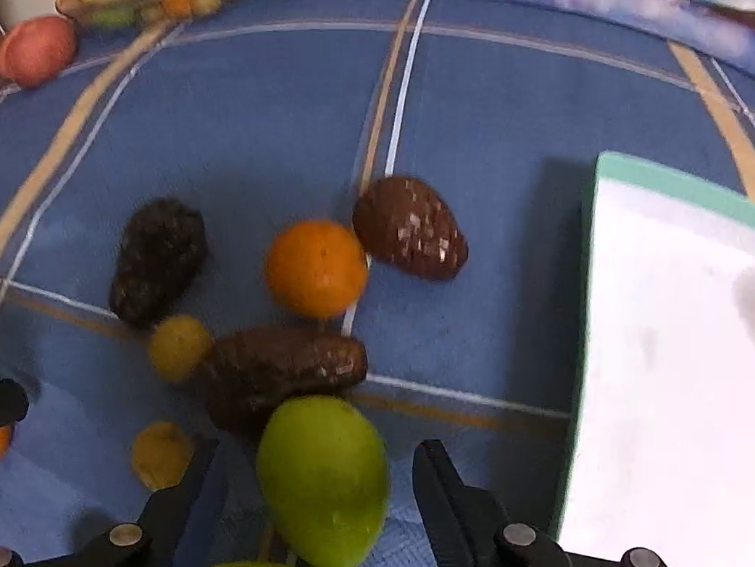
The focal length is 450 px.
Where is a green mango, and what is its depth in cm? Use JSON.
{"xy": [323, 483], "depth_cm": 11.4}
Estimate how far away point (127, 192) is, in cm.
21.7
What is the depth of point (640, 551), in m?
0.061
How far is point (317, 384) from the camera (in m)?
0.139
